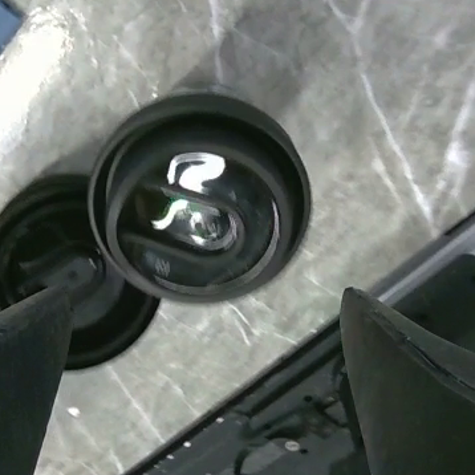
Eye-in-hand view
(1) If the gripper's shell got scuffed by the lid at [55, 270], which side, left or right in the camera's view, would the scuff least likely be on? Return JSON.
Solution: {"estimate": "right"}
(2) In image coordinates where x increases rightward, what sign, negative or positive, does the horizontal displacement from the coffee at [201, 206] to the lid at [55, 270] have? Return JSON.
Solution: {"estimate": "negative"}
